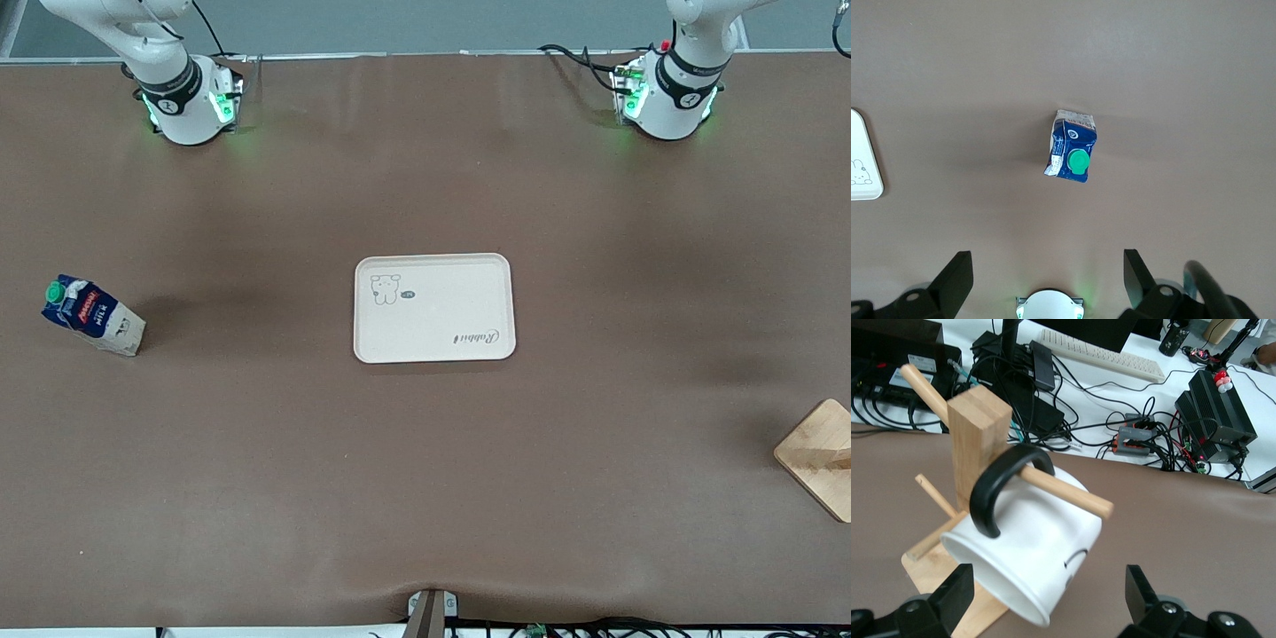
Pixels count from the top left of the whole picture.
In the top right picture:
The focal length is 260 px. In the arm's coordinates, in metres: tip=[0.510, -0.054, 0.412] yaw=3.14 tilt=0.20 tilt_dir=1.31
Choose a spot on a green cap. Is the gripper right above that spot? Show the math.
Green cap: at (1071, 155)
Going straight down, the gripper lands at: (1063, 155)
Error right in the image ≈ 0.011 m
Error up in the image ≈ 0.000 m
Image right, in the arm's axes = (cos(yaw), sin(yaw)) = (cos(3.14), sin(3.14)) = (-1.000, 0.002)
Image up, in the arm's axes = (-sin(yaw), cos(yaw)) = (-0.002, -1.000)
Move = error right · image right + error up · image up = 0.011 · (-1.000, 0.002) + 0.000 · (-0.002, -1.000) = (-0.011, 0.000) m
Target = tip + move = (0.510, -0.054) + (-0.011, 0.000) = (0.499, -0.054) m
Length of the move = √((-0.011)² + 0.000²) = 0.011 m
Lined up (within 0.02 m)? 0.011 < 0.02, so yes
